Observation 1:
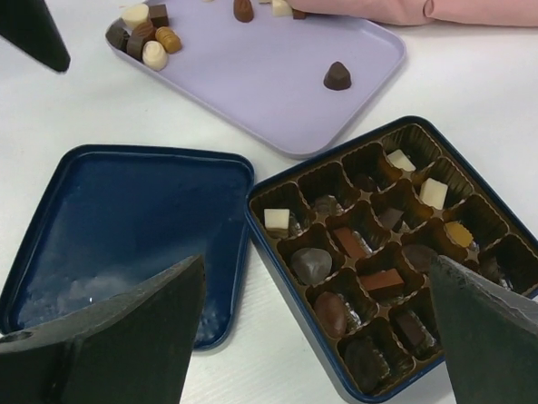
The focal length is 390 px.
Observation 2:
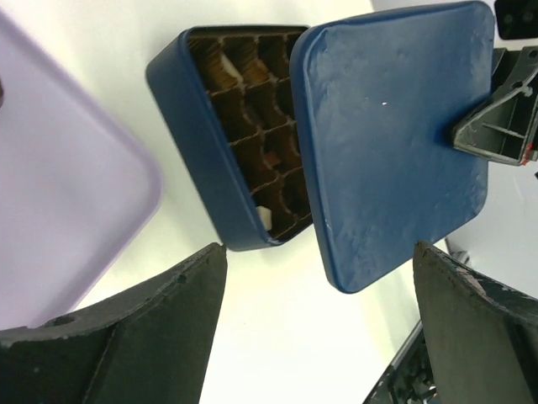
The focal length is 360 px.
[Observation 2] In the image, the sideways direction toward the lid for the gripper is right.
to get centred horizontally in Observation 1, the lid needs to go right.
